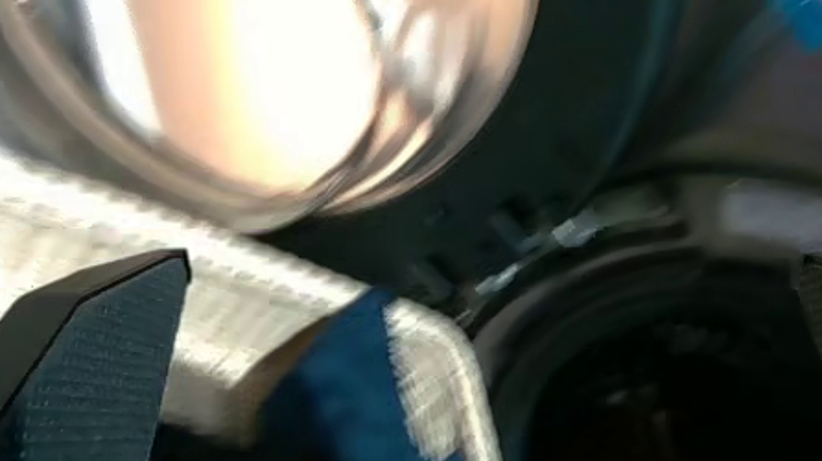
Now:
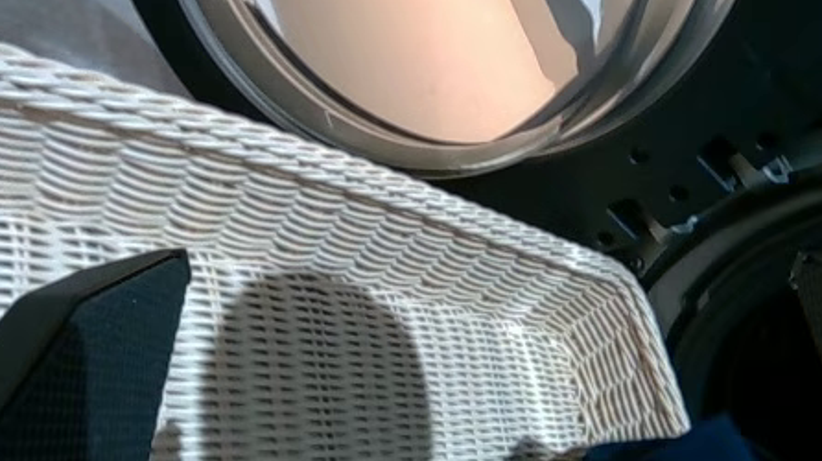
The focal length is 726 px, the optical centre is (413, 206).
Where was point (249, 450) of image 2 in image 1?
out of view
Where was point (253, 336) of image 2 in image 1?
hidden
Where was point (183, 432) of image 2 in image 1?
out of view
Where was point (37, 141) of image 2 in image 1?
out of view
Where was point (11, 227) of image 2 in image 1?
out of view
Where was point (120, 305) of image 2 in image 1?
on the gripper
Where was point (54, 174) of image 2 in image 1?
out of view
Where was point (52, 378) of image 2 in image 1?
on the gripper
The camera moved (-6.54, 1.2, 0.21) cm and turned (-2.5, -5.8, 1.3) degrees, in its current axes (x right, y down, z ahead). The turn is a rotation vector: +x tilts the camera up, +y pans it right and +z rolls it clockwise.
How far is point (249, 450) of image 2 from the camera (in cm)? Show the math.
Match in image 1: out of view, so can't triangulate
Depth by eye ≈ 29.3 cm
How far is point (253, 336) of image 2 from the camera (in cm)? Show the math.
Match in image 1: hidden, so can't triangulate
Depth by eye ≈ 31.0 cm
